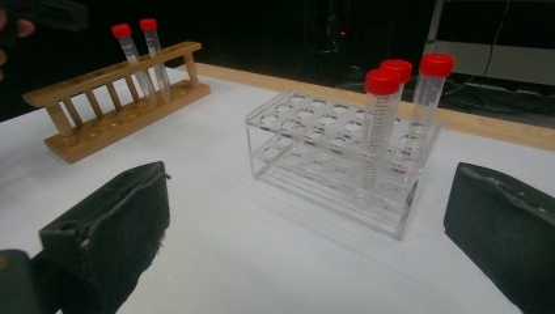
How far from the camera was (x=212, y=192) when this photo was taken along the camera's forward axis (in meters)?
0.29

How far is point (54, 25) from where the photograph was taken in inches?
11.20

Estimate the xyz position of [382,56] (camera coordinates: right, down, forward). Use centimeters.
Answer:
(59.0, -55.6, 158.0)

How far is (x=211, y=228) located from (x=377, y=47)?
1.68 meters

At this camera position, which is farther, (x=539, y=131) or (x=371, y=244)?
(x=539, y=131)

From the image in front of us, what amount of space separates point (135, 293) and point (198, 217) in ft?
0.26

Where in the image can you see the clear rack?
[314, 145]

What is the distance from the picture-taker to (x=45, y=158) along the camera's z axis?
363mm

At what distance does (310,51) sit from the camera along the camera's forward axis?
1545 mm

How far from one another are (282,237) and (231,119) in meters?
0.22

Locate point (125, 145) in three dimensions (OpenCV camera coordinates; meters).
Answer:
(-0.201, -0.014, 0.375)

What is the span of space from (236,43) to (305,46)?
0.39 meters

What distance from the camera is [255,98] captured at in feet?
1.53

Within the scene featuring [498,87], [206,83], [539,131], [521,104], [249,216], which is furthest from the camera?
[498,87]

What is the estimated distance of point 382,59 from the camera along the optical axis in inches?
62.23

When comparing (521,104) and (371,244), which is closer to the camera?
(371,244)

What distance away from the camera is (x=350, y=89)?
193.7cm

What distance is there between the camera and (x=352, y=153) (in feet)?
0.70
